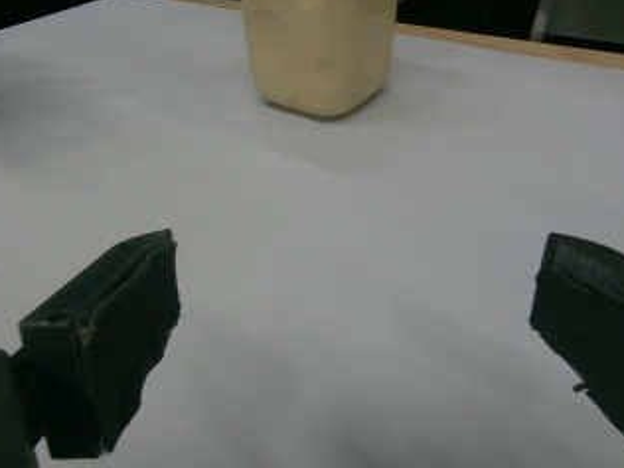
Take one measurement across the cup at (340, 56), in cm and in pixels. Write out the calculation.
Real span ≈ 9.8 cm
Edge pixels: (249, 56), (391, 56)
Span in pixels = 391 - 249 = 142 px
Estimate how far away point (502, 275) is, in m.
0.185
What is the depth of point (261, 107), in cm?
31.5
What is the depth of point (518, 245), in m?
0.198
